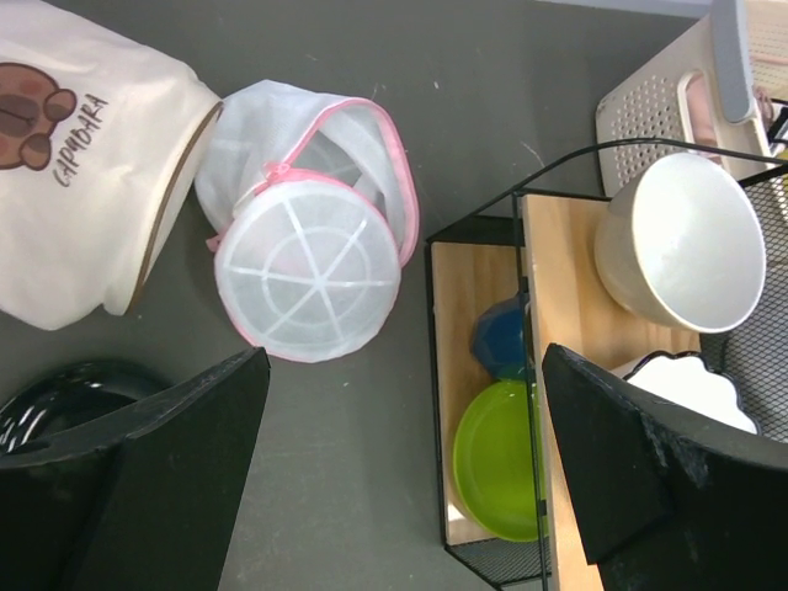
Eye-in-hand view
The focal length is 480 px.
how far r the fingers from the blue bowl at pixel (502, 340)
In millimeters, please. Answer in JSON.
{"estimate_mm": 270}

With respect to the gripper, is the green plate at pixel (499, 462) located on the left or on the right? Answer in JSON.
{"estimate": "right"}

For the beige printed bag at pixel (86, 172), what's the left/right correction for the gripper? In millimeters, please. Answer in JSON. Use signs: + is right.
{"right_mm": -175}

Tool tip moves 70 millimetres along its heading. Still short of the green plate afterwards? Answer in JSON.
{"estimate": true}

